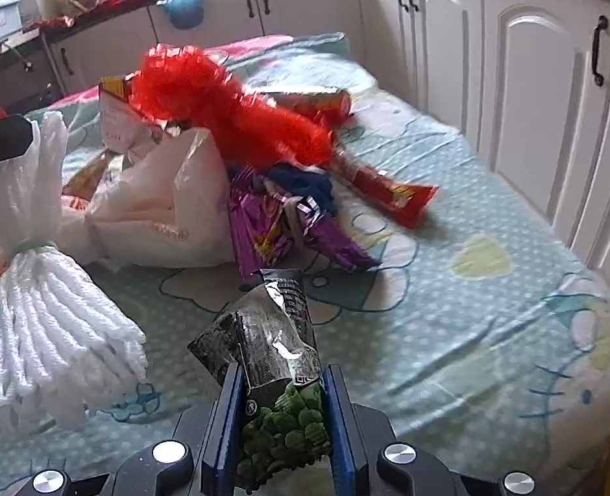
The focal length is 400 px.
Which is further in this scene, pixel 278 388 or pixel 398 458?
pixel 278 388

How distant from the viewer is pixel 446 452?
0.122m

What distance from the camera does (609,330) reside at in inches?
6.03

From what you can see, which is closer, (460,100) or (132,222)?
(132,222)

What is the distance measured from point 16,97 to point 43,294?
169.2cm

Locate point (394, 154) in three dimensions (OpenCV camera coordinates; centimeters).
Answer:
(6.5, -6.8, 27.7)

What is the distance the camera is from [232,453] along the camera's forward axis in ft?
0.266

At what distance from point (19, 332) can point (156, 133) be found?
0.582 feet

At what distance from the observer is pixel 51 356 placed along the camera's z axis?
10.7 centimetres

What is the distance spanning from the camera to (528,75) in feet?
2.276

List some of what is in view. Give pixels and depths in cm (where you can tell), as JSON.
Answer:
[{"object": "foam net", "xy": [47, 307]}, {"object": "white plastic bag", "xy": [163, 203], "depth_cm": 18.5}, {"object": "red snack wrapper", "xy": [390, 191], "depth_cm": 22.7}]

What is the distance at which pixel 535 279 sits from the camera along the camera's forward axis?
177 millimetres

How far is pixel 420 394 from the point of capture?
0.450 ft

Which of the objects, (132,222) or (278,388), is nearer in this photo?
(278,388)

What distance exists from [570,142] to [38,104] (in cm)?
152.8

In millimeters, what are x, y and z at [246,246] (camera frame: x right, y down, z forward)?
(-26, -1, 176)

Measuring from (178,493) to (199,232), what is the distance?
0.397ft

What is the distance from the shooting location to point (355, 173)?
24.3cm
